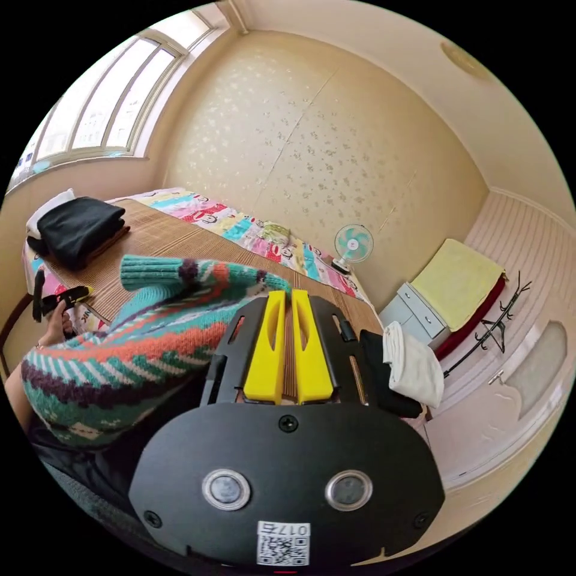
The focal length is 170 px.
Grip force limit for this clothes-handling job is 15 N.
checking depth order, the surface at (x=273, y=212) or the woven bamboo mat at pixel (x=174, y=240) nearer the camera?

woven bamboo mat at pixel (x=174, y=240)

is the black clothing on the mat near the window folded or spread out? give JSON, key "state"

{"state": "folded"}

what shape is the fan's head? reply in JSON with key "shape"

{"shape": "round"}

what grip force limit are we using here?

The grip force limit is 15 N.

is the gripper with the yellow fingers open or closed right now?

The yellow fingers are close together, so the gripper looks closed or nearly closed.

